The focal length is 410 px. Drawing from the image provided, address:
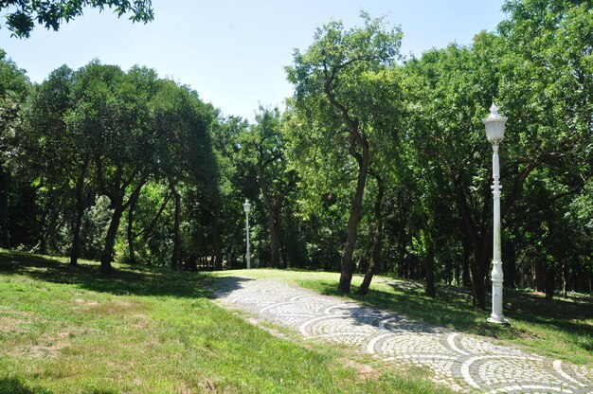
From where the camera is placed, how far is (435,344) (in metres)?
8.87

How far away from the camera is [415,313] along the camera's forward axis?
1258cm

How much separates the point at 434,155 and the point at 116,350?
1341cm

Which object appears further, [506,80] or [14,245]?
[14,245]

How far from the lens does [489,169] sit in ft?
50.5

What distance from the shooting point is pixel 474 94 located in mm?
14875

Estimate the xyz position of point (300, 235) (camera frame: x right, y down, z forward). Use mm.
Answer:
(427, 3845, 41531)

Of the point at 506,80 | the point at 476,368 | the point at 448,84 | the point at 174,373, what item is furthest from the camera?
the point at 448,84

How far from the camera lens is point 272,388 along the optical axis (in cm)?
588

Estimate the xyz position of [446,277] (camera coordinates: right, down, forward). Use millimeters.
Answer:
(16757, 8933, 46250)

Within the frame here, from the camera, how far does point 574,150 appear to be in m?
12.1

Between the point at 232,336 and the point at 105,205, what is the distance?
32.3m

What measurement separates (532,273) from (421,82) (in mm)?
38644

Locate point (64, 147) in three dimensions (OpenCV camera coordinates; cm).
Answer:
(-1113, -239, 1991)

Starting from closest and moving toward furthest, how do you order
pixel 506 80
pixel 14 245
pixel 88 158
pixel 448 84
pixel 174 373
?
pixel 174 373 < pixel 506 80 < pixel 448 84 < pixel 88 158 < pixel 14 245

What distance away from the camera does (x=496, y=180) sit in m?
10.9

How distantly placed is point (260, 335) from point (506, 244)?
29432mm

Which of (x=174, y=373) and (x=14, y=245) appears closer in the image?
(x=174, y=373)

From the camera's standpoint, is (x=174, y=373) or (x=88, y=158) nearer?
(x=174, y=373)

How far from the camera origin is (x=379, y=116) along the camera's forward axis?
48.4 ft

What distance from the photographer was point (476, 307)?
54.5ft

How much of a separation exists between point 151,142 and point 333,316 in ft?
36.0

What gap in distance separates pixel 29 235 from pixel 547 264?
44233mm
